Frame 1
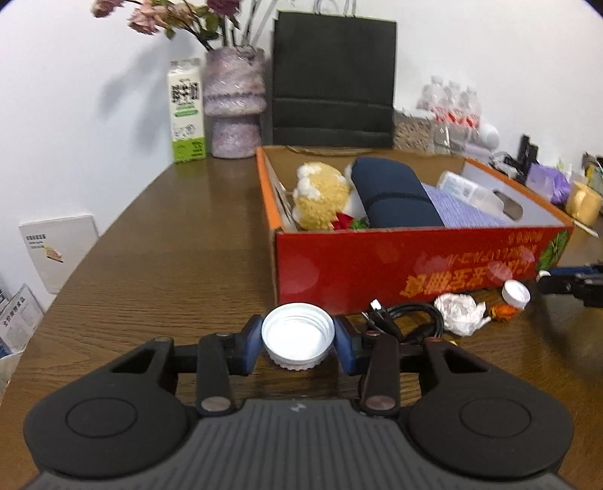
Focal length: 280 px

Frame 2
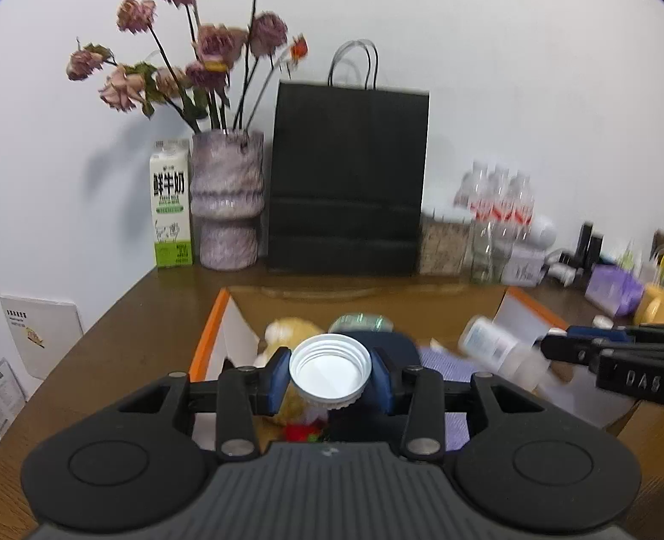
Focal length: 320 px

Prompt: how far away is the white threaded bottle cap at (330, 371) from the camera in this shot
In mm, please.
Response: roughly 134 mm

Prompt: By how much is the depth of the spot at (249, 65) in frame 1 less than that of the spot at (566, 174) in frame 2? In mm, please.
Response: 166 mm

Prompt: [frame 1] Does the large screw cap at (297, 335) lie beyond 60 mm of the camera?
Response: yes

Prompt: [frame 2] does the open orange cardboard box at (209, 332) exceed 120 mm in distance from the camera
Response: yes

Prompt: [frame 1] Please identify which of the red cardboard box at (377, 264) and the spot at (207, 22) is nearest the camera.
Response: the red cardboard box at (377, 264)

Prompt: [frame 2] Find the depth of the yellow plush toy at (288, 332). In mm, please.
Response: roughly 258 mm

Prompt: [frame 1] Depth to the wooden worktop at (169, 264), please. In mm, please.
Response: roughly 247 mm

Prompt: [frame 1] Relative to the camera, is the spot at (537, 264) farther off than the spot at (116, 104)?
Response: no

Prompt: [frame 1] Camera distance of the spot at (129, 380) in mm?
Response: roughly 60 mm

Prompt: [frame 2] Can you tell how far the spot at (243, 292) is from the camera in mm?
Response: roughly 303 mm

